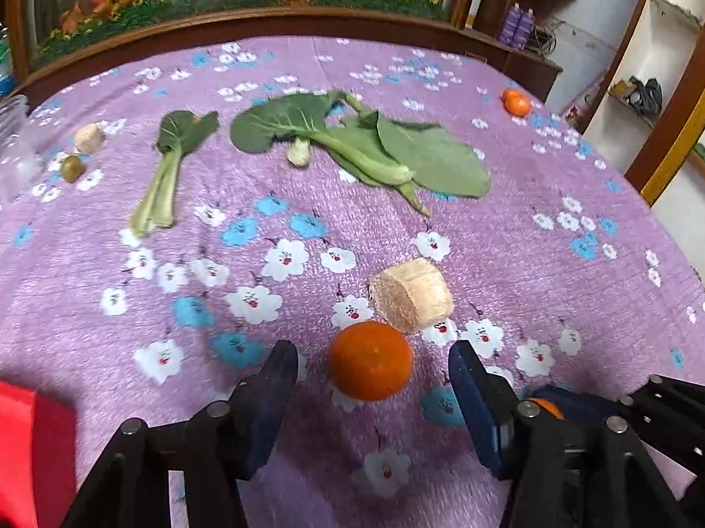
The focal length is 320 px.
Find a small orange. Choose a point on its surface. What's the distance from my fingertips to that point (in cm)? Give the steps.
Where the fingertips would meet: pixel (372, 345), depth ≈ 13.1 cm
Small orange: pixel (370, 356), depth ≈ 11.6 cm
Forward = object depth - fingertip depth = 11.6 - 13.1 = -1.5 cm
Right of the fingertips ≈ -0.1 cm
Down from the fingertips ≈ 0.0 cm
Straight-line distance = √(forward² + right² + down²) = √((-1.5)² + (-0.1)² + 0.0²) = 1.5 cm
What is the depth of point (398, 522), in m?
0.096
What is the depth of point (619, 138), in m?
0.962
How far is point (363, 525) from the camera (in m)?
0.093
